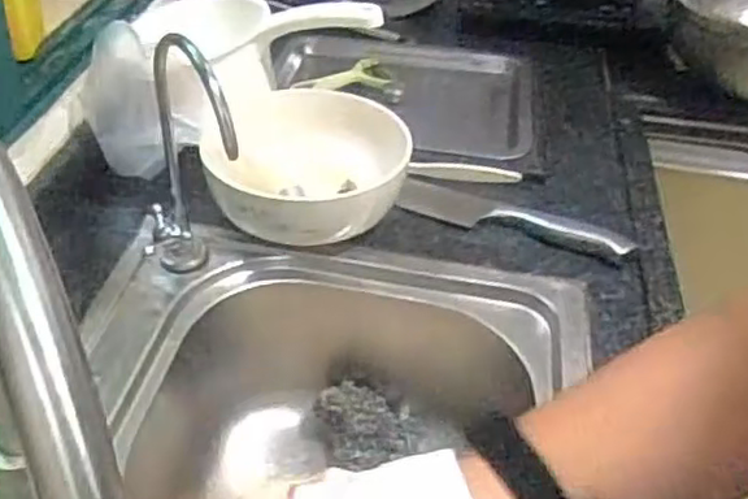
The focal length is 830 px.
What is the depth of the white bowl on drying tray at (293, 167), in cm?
74.3
